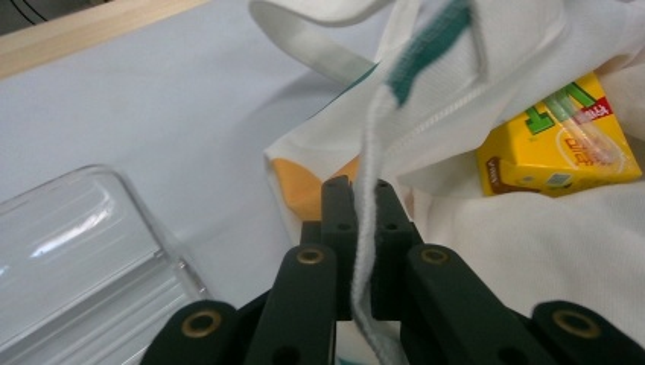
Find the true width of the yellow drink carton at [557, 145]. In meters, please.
approximately 0.051 meters
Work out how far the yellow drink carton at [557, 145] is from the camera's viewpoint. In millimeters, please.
approximately 174 millimeters
